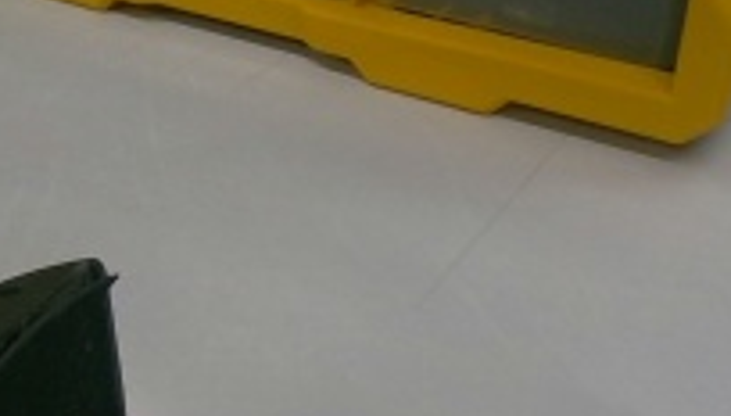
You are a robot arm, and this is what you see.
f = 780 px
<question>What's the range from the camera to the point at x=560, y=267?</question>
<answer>Its depth is about 20.8 centimeters.</answer>
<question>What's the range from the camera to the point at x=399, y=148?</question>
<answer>Its depth is about 26.0 centimeters.</answer>
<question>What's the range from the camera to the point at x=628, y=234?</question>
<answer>Its depth is about 21.6 centimeters.</answer>
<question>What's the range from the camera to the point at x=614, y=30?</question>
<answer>Its depth is about 24.1 centimeters.</answer>
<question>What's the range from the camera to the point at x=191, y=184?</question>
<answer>Its depth is about 25.2 centimeters.</answer>
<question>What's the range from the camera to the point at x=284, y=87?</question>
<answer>Its depth is about 29.7 centimeters.</answer>
